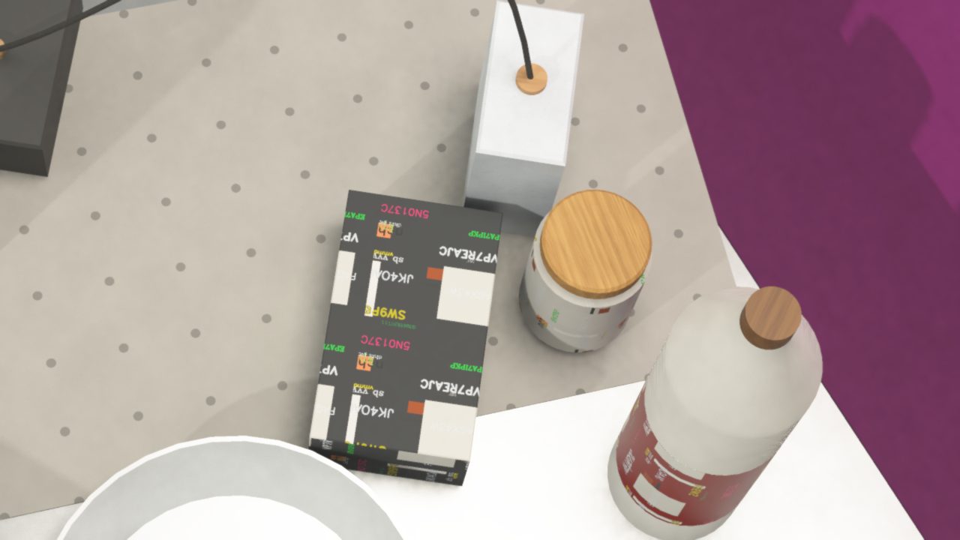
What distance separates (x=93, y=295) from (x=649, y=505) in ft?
1.261

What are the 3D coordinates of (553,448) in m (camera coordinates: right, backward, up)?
(0.048, -1.556, -0.115)

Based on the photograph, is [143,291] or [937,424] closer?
[143,291]

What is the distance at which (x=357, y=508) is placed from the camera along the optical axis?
1499 millimetres

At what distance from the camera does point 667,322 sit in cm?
159.2

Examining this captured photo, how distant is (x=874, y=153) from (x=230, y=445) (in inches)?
23.14

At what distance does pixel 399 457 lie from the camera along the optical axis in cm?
149.6

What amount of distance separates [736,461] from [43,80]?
52.2cm

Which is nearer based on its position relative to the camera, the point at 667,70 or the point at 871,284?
the point at 667,70

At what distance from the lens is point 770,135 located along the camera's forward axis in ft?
6.479

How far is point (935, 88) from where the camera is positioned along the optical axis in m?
1.679

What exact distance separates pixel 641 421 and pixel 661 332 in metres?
0.176

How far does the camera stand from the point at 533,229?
5.217 feet

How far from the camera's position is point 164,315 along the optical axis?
1.562m

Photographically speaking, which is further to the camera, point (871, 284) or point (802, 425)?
point (871, 284)

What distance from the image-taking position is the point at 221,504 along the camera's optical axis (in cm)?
151.9

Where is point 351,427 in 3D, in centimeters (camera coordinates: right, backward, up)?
(-7.9, -148.6, -9.7)

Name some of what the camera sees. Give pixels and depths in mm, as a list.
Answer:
- bottle (714, 411): 1318 mm
- jar (586, 271): 1479 mm
